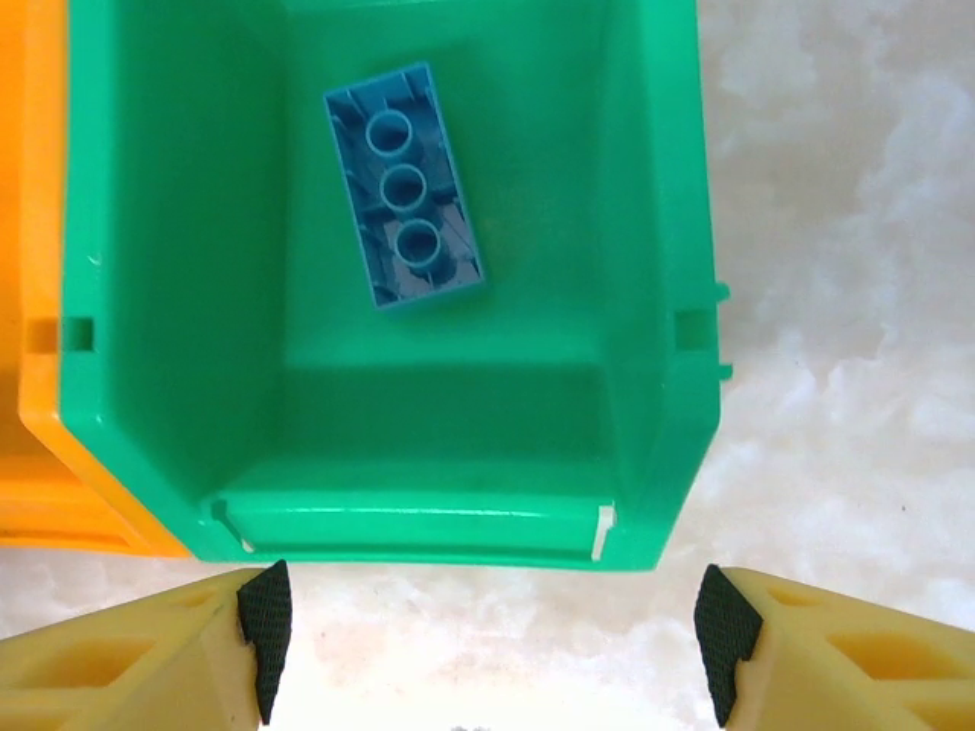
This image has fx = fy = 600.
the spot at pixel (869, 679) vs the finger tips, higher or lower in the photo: lower
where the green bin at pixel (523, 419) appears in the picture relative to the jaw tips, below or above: above
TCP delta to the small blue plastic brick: 2cm left; 4cm up; 11cm forward
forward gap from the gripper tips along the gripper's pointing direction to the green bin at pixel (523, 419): 9cm
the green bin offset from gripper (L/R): 1cm right
